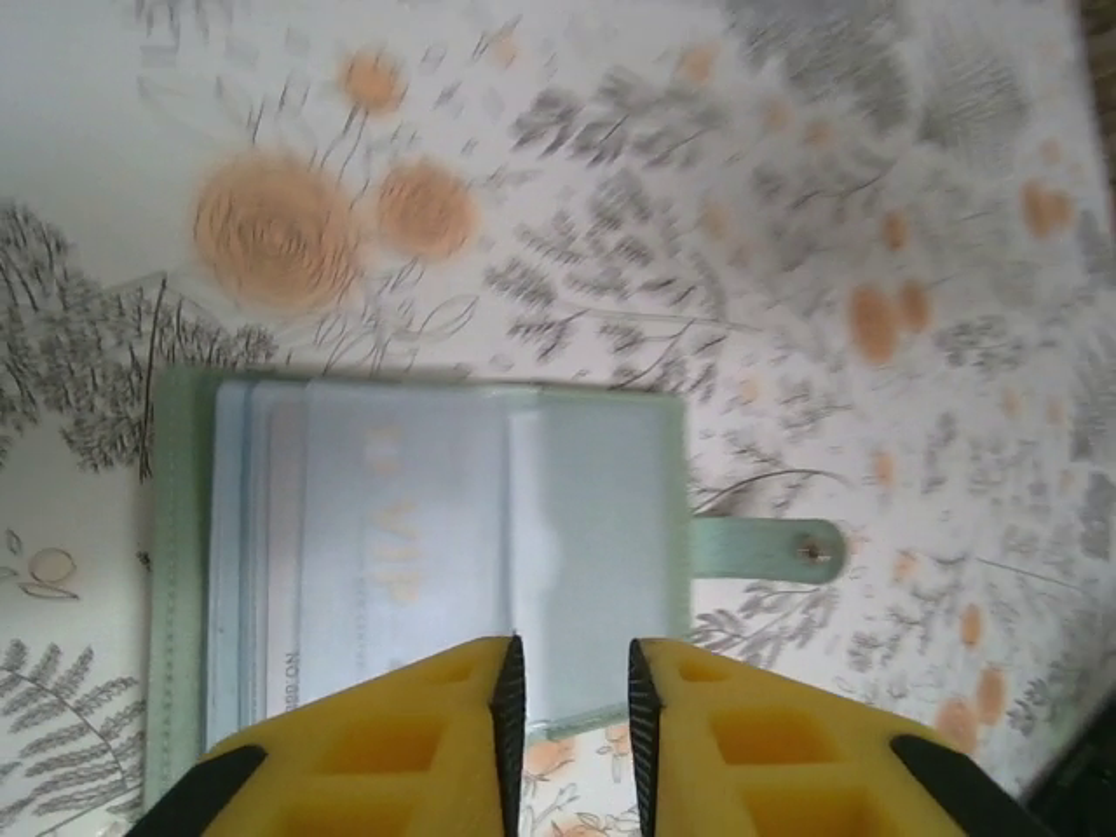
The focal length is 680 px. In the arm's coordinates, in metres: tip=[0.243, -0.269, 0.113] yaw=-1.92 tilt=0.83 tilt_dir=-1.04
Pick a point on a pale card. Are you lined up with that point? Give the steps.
Pale card: at (377, 558)
Spot straight below the gripper: (368, 606)
Gap right in the picture ~ 0.001 m
Gap up in the picture ~ 0.011 m
Picture right, in the arm's axes = (cos(yaw), sin(yaw)) = (cos(-1.92), sin(-1.92)) = (-0.342, -0.940)
Picture up, in the arm's axes = (-sin(yaw), cos(yaw)) = (0.940, -0.342)
Move = gap right * picture right + gap up * picture up = 0.001 * (-0.342, -0.940) + 0.011 * (0.940, -0.342) = (0.010, -0.005) m
New position = tip + move = (0.243, -0.269) + (0.010, -0.005) = (0.253, -0.274) m
Distance to move = sqrt(0.010**2 + (-0.005)**2) = 0.011 m
Lined up (within 0.02 m)? 0.011 < 0.02, so yes
